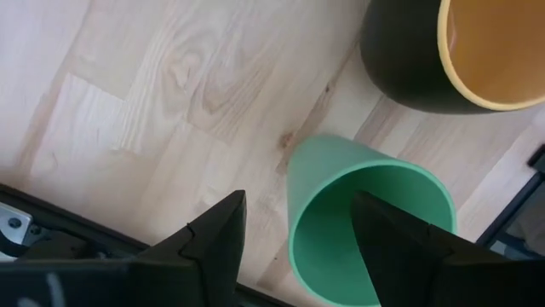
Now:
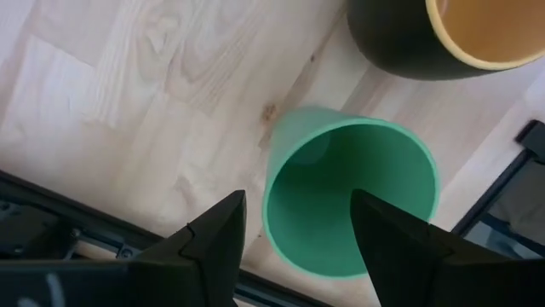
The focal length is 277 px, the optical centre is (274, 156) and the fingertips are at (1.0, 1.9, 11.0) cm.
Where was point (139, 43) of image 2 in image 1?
[164, 78]
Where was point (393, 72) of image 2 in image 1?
[404, 103]
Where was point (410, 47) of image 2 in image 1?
[421, 83]
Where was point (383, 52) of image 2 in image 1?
[396, 87]
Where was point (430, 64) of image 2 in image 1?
[438, 99]
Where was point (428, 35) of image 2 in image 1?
[437, 74]
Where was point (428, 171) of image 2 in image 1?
[441, 197]
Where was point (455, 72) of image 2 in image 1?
[462, 108]
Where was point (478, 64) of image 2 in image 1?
[483, 103]
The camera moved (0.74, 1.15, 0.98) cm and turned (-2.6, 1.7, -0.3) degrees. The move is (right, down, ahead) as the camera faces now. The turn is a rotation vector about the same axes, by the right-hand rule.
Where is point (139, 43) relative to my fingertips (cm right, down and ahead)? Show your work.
Match in image 1: (164, 78)
Lens distortion: small
Without the rotation = (164, 78) rotated by (2.6, -1.7, 0.3) degrees = (153, 63)
Parallax in y = 63 - 43 = 20 px
Pixels from centre = 63 - 156 = -93 px
Depth = (focal length · move down - pixels from centre · move ahead) / parallax = (277 · 1.15 - (-93) · 0.98) / 20 = (318.55 - (-91.14)) / 20 = 409.69 / 20 = 20.5 cm
Right of the camera ≈ -10.2 cm
Down from the camera ≈ -8.5 cm
From the fingertips = (right, down, depth) - fingertips = (-10.2, -8.5, 20.5) - (1.0, 1.9, 11.0) = (-11.2, -10.4, 9.5) cm
Between the fingers? no
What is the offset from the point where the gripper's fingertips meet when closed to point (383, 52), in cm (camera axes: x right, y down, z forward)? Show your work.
Match in image 1: (396, 87)
Lens distortion: small
Without the rotation = (396, 87) rotated by (2.6, -1.7, 0.3) degrees = (388, 75)
Parallax in y = 75 - 52 = 23 px
Pixels from centre = 75 - 156 = -81 px
Depth = (focal length · move down - pixels from centre · move ahead) / parallax = (277 · 1.15 - (-81) · 0.98) / 23 = (318.55 - (-79.38)) / 23 = 397.93 / 23 = 17.3 cm
Right of the camera = (x - centre x) · depth / focal length = (383 - 274) · 17.3 / 277 = 6.8 cm
Down from the camera = (y - centre y) · depth / focal length = (52 - 156) · 17.3 / 277 = -6.5 cm
From the fingertips = (right, down, depth) - fingertips = (6.8, -6.5, 17.3) - (1.0, 1.9, 11.0) = (5.8, -8.4, 6.3) cm
Between the fingers? no
